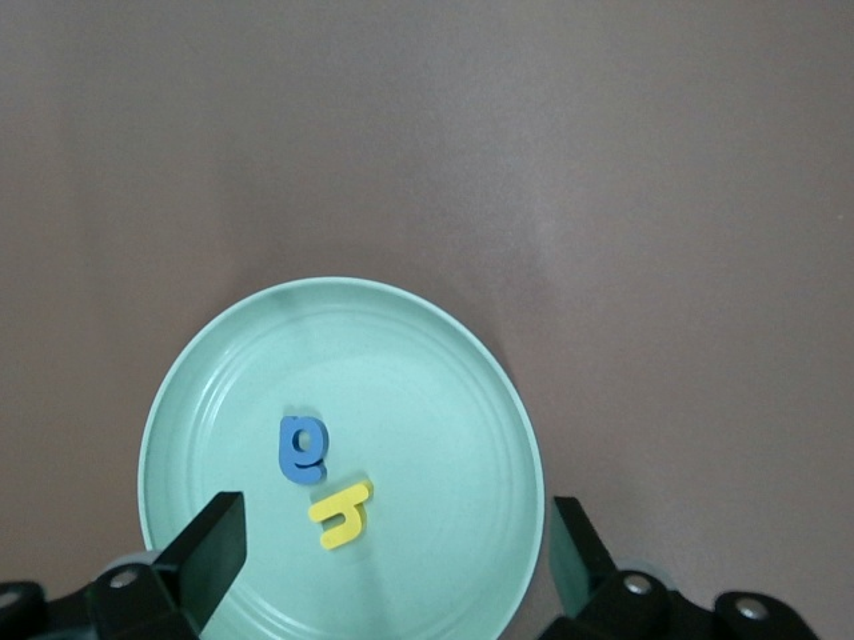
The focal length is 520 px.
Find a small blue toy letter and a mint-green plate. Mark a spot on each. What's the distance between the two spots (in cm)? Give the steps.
Small blue toy letter: pixel (300, 466), depth: about 26.1 cm
Mint-green plate: pixel (422, 412), depth: about 25.8 cm
Difference in the image plane: about 6.7 cm
Depth difference = 26.1 - 25.8 = 0.3 cm
Distance = sqrt(difference in the image plane^2 + depth difference^2) = sqrt(6.7^2 + 0.3^2) = 6.7 cm
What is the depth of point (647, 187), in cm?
25.0
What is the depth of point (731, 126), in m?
0.24
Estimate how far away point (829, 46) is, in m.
0.24
